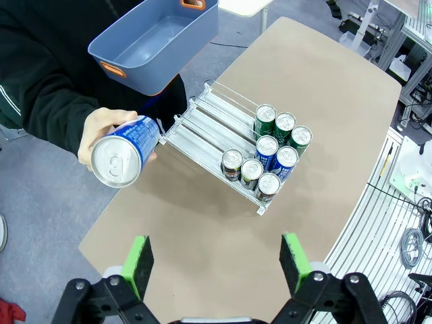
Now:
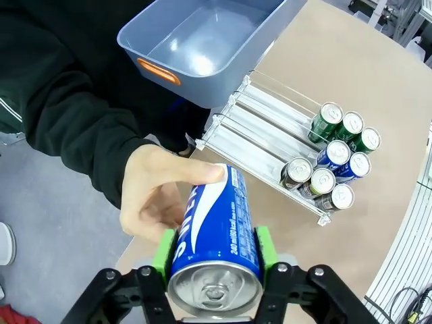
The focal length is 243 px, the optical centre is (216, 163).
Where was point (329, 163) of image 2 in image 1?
[259, 154]
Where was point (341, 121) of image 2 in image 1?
[273, 120]
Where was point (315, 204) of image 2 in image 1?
[254, 195]
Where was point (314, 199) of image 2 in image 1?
[253, 189]
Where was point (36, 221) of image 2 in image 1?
[28, 213]
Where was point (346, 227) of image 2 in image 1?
[286, 219]
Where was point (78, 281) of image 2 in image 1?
[61, 271]
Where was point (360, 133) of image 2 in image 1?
[290, 131]
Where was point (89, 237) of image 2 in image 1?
[75, 231]
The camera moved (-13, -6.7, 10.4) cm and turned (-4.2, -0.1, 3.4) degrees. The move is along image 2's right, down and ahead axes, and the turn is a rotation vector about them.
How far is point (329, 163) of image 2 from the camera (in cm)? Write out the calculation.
In image 1: (259, 154)
Lens distortion: too large to triangulate
Depth by eye ≈ 45.8 cm
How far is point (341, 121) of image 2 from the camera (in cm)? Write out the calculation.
In image 1: (273, 120)
Lens distortion: too large to triangulate
Depth by eye ≈ 47.0 cm
